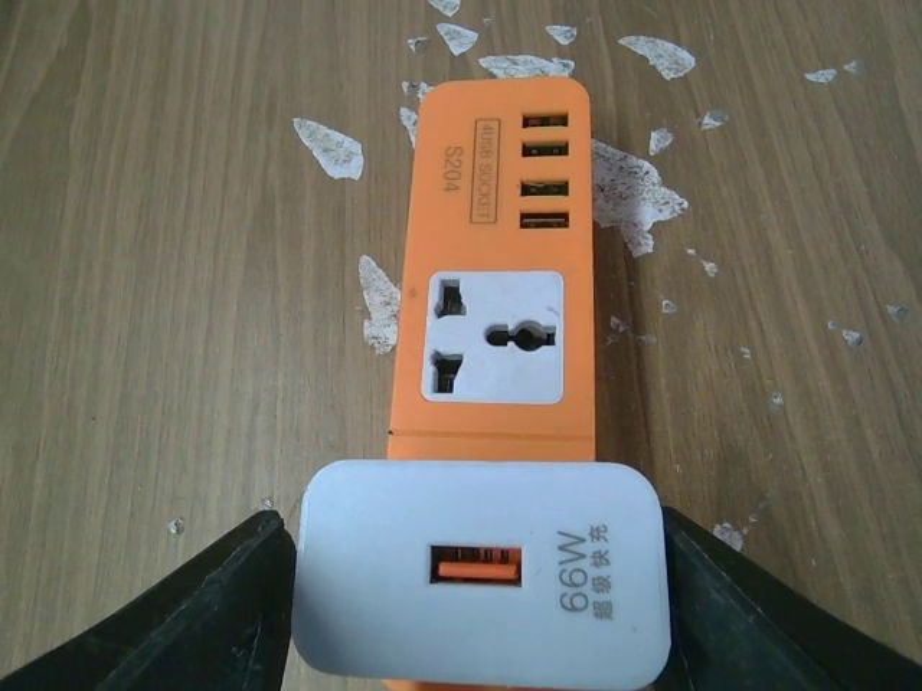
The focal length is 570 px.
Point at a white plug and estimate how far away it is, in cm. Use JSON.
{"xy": [450, 572], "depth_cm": 7.3}
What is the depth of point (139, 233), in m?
0.20
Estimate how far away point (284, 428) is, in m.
0.17
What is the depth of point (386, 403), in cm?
16.8
